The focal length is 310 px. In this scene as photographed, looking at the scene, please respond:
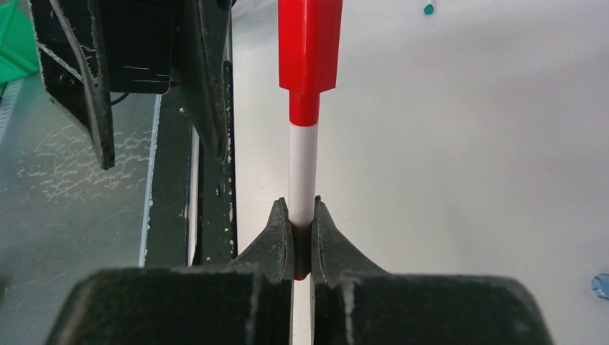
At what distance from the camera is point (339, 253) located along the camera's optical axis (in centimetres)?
8.7

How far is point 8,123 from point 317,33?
769 millimetres

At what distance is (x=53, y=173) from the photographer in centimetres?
49.3

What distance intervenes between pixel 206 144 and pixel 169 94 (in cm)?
39.6

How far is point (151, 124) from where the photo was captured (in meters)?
0.474

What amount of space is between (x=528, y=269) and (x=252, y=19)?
50.9 centimetres

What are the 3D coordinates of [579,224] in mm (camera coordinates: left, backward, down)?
(-244, -275, 47)

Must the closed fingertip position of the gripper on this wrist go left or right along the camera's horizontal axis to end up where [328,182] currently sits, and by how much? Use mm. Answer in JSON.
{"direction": "right", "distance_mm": 26}

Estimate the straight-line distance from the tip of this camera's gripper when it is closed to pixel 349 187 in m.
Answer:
0.206

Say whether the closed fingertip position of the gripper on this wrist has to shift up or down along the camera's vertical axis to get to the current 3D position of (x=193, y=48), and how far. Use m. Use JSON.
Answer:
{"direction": "up", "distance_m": 0.079}

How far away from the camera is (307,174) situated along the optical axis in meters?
0.101

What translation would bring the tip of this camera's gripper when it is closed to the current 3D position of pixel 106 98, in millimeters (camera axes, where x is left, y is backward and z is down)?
(79, 26, -47)

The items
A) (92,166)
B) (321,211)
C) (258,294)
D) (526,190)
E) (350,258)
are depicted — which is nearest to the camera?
(258,294)

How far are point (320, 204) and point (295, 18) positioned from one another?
3.12 inches

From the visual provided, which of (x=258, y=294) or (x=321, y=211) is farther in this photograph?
(x=321, y=211)

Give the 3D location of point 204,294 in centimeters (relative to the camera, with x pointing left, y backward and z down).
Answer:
(1.1, -3.3, 1.3)

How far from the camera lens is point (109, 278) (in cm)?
3.4

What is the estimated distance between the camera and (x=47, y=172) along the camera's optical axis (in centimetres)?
49.7

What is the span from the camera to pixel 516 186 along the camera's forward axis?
30.1 centimetres

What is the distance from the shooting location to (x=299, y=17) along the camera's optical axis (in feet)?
0.244

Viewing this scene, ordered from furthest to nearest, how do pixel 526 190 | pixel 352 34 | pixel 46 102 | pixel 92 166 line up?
pixel 46 102 → pixel 92 166 → pixel 352 34 → pixel 526 190

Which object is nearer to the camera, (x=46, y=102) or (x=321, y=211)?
(x=321, y=211)

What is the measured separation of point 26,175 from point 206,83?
55.7 cm

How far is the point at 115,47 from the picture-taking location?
0.164 m

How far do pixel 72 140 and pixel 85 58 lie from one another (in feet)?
1.627

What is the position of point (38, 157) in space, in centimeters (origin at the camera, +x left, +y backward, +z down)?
(45.7, -52.0, -2.7)

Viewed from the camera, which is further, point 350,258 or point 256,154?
point 256,154
